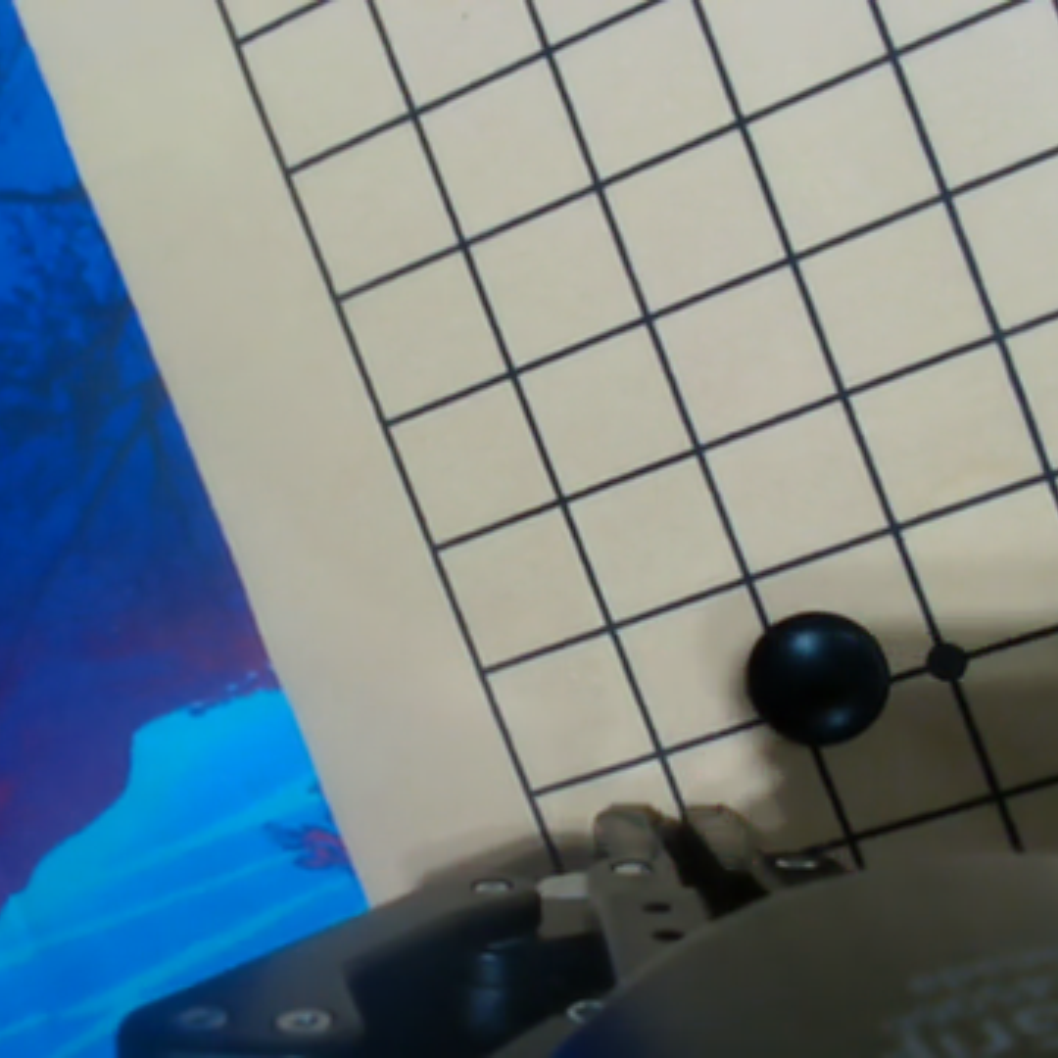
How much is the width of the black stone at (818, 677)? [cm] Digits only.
2.2
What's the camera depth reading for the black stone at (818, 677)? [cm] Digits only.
21.2
